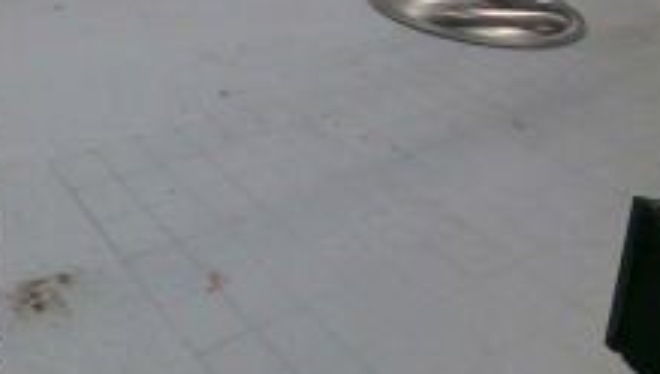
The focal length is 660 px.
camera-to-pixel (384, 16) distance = 0.455 metres.
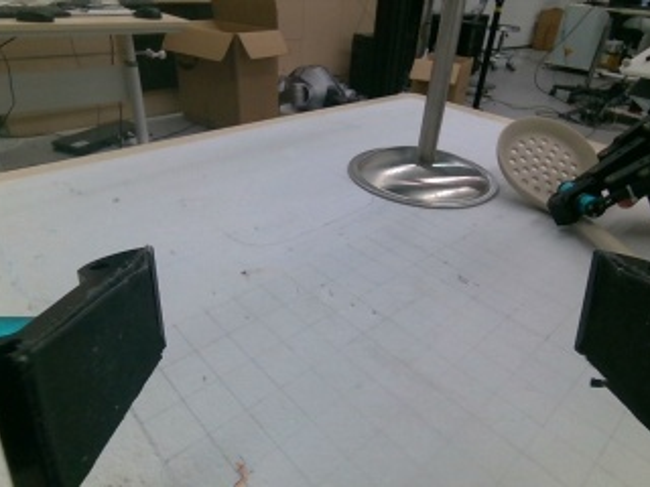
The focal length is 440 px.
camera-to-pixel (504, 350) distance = 0.247 metres.
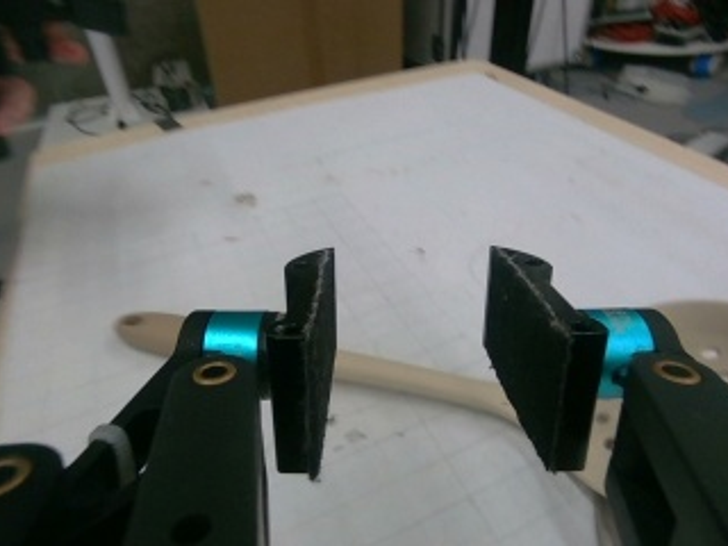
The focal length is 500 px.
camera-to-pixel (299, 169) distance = 0.440 metres.
